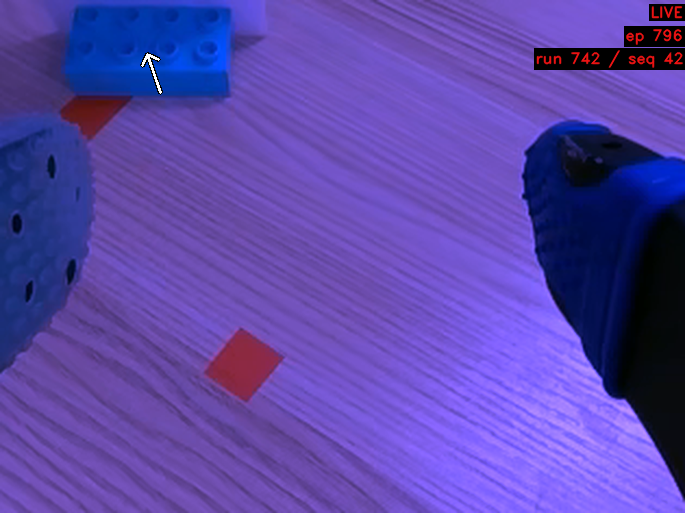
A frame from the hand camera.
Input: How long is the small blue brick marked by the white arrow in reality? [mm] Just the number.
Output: 66
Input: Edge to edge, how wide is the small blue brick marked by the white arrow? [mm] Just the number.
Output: 38
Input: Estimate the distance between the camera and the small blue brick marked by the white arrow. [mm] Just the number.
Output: 341
